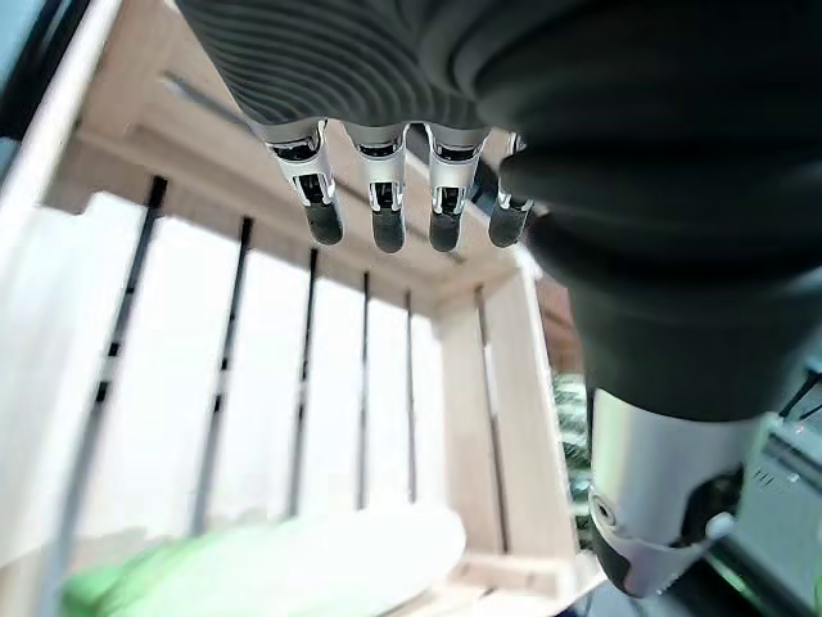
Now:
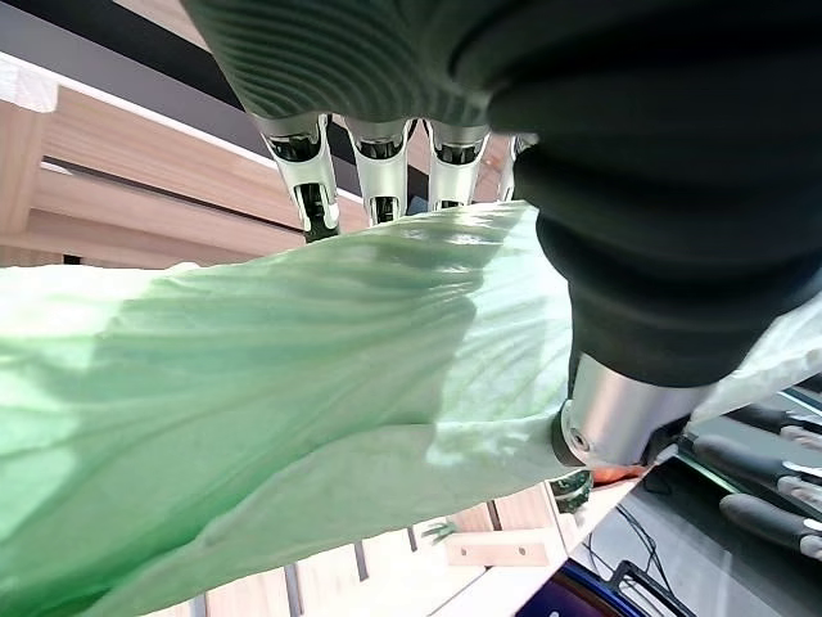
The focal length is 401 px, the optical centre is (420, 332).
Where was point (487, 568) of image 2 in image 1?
[487, 593]
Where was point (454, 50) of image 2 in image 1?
on the gripper
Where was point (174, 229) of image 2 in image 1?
[256, 175]
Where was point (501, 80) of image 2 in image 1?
on the gripper
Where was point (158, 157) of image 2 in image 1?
hidden
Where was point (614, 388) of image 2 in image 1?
on the gripper
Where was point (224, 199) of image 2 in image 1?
hidden
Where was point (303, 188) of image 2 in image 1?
on the gripper
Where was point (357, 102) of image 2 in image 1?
on the gripper
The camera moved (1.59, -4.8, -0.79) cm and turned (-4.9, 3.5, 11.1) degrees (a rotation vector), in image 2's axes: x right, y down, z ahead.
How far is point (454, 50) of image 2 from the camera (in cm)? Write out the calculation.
Match in image 1: it moves with the camera, so can't triangulate
Depth by eye ≈ 5.2 cm
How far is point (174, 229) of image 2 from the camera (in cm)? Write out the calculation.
Match in image 1: (256, 175)
Lens distortion: small
Without the rotation = (256, 175) rotated by (4.9, -3.5, -11.1) degrees = (187, 169)
Parallax in y = 169 − 229 = -60 px
Pixels from centre = 169 − 332 = -163 px
Depth = (focal length × move down − pixels from centre × move ahead) ÷ parallax = (401 × (-4.8) − (-163) × (-0.79)) ÷ (-60) = (-1924.8 − 128.77) ÷ (-60) = -2053.57 ÷ (-60) = 34.2 cm
